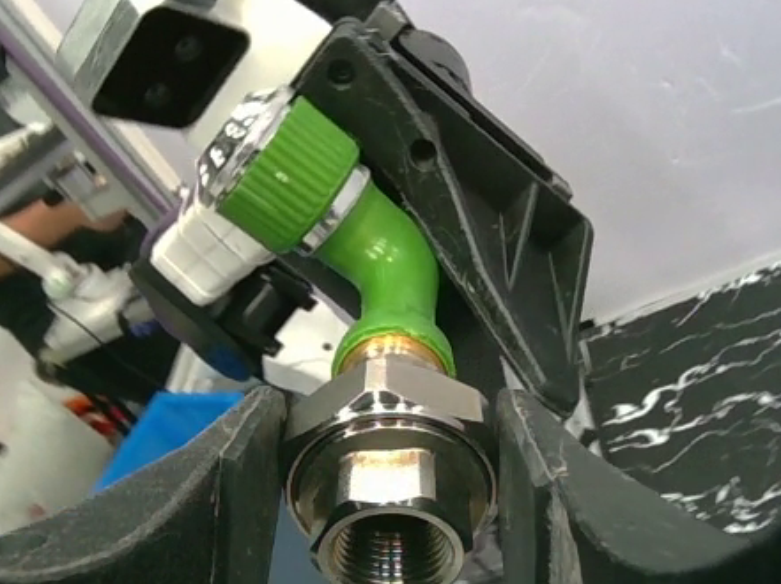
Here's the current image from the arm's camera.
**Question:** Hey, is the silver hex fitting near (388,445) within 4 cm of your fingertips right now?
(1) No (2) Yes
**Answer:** (2) Yes

